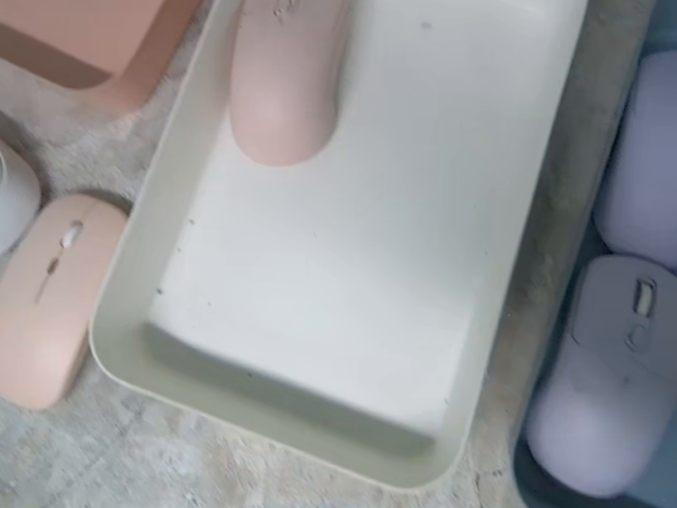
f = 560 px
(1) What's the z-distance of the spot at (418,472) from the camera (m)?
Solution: Roughly 0.277m from the viewpoint.
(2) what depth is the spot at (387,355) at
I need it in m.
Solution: About 0.299m from the camera.
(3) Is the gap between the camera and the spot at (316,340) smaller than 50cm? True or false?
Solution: True.
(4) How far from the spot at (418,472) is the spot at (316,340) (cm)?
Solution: That's roughly 8.2cm.
